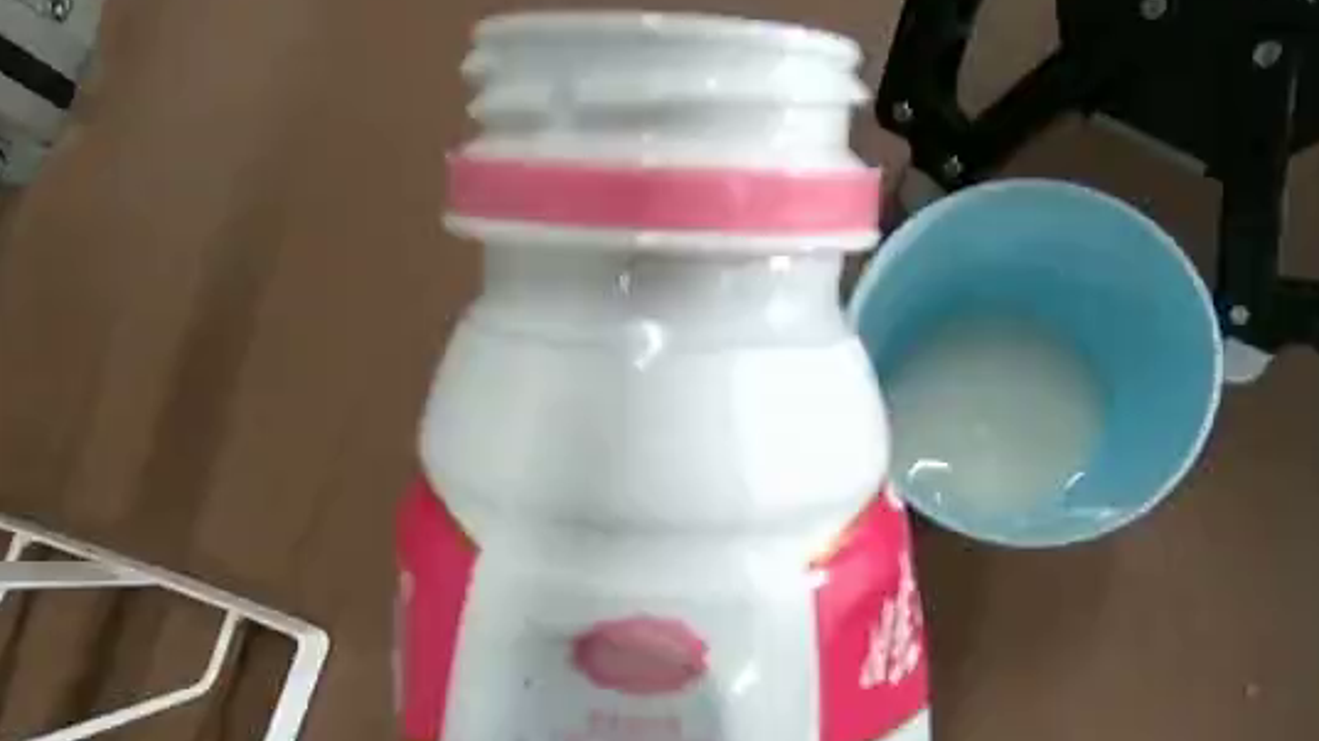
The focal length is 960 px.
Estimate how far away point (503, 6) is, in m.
0.32
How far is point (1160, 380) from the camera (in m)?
0.22
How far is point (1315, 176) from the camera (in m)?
0.27
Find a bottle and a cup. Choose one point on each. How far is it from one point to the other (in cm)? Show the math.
Bottle: pixel (663, 510), depth ~ 7.5 cm
Cup: pixel (1042, 360), depth ~ 26.1 cm
Difference in the image plane ~ 9.6 cm
Depth difference = 26.1 - 7.5 = 18.6 cm
Straight-line distance = sqrt(difference in the image plane**2 + depth difference**2) = sqrt(9.6**2 + 18.6**2) = 20.9 cm
